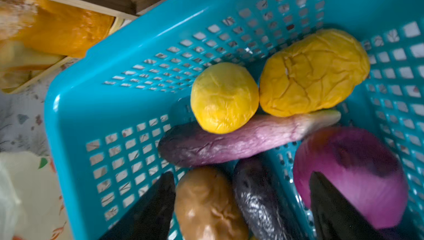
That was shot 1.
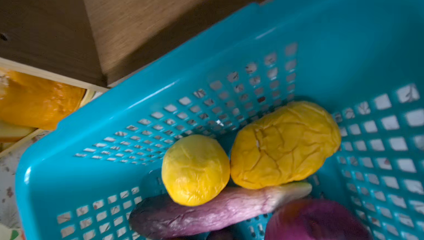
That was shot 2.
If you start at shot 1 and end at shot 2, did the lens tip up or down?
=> up
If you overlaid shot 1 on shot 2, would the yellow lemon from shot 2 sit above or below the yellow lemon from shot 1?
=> below
